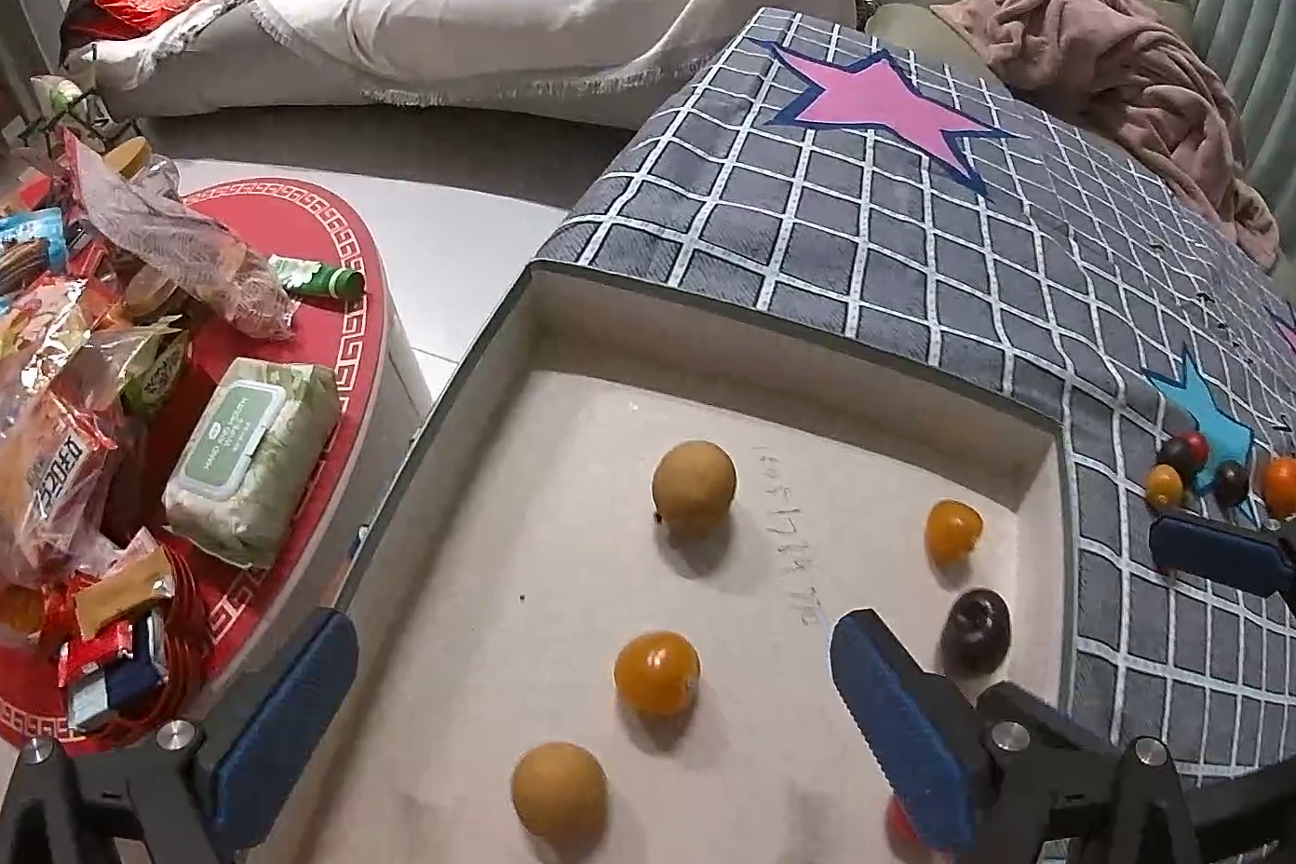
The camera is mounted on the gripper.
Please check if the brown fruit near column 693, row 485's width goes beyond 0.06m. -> No.
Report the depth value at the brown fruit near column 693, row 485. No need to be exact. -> Roughly 0.16m.
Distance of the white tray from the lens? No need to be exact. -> Roughly 0.17m.
